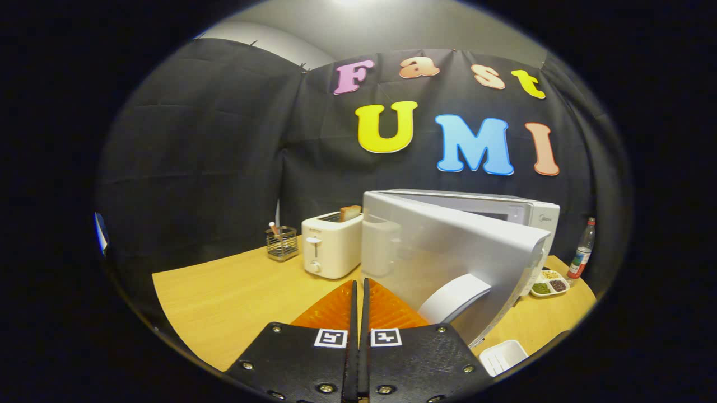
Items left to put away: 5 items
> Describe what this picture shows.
A fisheye view from a gripper shows a wooden table with a toaster, a microwave with its door open, a bottle and some small items, in front of a dark curtain with colourful letters on it.
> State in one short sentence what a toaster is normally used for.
It is used for browning slices of bread.
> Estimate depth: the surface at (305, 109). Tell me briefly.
Its depth is about 892 mm.
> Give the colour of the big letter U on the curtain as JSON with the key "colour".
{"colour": "yellow"}
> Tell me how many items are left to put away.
5 items are left.
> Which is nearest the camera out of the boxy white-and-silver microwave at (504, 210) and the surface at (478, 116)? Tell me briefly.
The boxy white-and-silver microwave at (504, 210) is in front.
